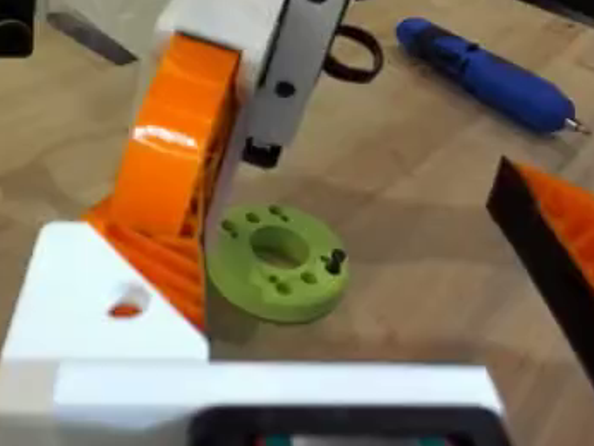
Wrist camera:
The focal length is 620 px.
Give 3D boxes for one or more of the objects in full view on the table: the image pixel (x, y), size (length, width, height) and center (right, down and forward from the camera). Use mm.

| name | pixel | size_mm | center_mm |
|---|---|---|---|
| green round plastic disc | [273, 263] | [81, 79, 21] | [-13, 26, 389] |

